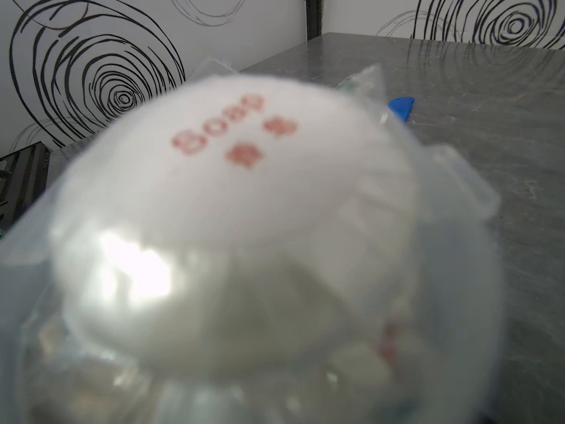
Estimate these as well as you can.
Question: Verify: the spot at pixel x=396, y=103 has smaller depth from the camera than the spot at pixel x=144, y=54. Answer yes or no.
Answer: yes

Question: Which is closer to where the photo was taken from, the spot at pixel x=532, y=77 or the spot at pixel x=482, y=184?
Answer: the spot at pixel x=482, y=184

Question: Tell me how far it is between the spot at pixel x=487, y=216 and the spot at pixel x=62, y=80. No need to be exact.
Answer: about 67cm

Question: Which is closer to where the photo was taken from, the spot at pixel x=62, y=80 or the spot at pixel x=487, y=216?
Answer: the spot at pixel x=487, y=216

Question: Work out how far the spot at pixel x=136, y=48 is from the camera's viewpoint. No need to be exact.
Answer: about 46cm

